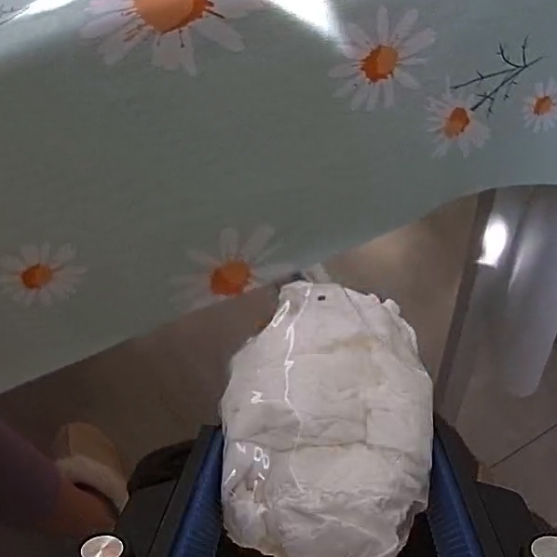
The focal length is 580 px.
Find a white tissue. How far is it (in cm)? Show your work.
Position in the image: (325, 408)
Edge pixels: (222, 481), (427, 479)
Size in pixels = √((427 − 222)² + (481 − 479)²) = 205 px
Actual size ≈ 3.9 cm
Distance from the camera = focal length × actual size / size in pixels = 580 × 3.9 / 205 = 11.0 cm
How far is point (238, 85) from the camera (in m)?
0.218
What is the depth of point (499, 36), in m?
0.265
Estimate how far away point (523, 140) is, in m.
0.341
